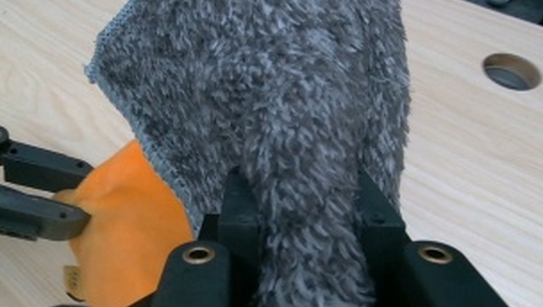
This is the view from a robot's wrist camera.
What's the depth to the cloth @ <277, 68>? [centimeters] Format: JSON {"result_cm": 9.4}
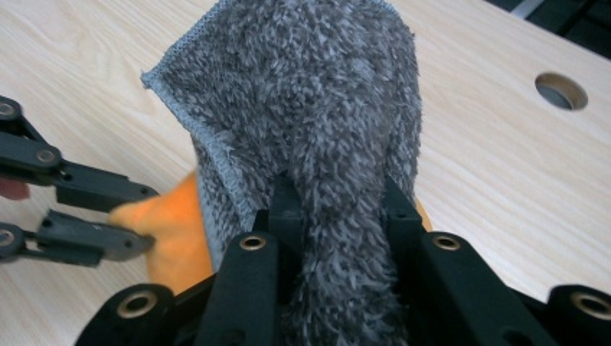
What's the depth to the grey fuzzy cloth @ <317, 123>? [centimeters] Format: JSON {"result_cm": 8.7}
